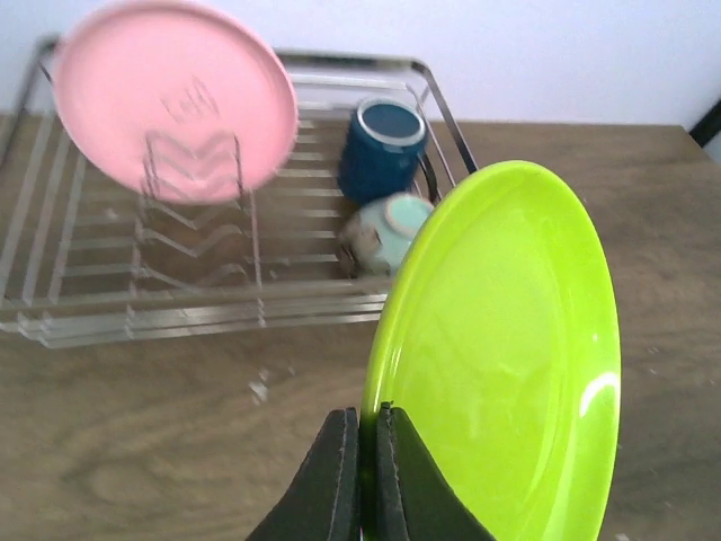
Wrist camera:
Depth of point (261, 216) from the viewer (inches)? 19.2 in.
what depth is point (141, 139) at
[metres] 0.410 m.
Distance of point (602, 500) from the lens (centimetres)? 17.0 cm.
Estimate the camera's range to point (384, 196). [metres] 0.473 m.
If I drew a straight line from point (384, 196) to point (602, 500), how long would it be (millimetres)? 355 mm.
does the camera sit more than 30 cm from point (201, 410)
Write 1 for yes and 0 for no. 1
